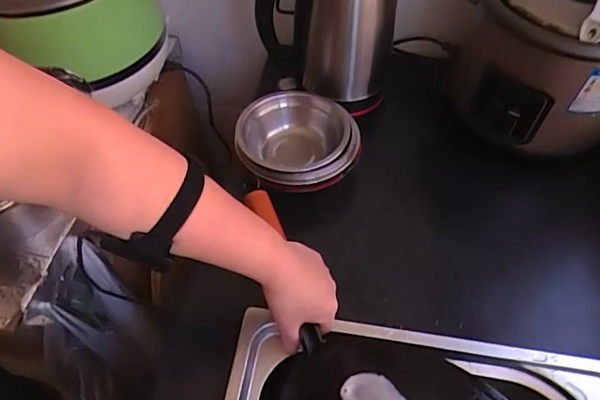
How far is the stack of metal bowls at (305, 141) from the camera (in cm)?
63.1
